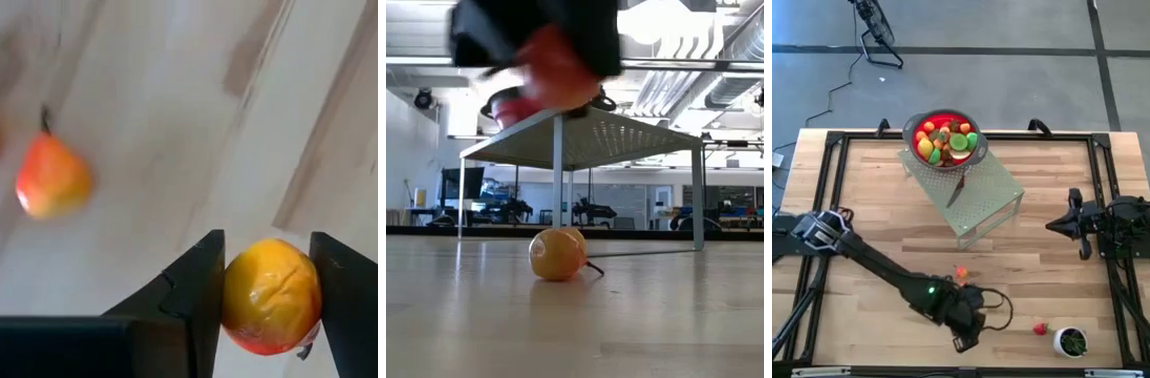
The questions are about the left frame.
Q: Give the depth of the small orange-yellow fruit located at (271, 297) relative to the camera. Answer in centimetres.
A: 8.4cm.
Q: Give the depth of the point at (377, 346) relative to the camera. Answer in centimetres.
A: 5.9cm.
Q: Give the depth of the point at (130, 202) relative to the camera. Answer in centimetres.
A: 18.2cm.
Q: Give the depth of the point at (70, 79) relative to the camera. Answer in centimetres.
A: 17.6cm.
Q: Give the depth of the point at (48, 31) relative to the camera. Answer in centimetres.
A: 17.4cm.
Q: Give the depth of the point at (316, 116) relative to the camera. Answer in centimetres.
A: 18.5cm.
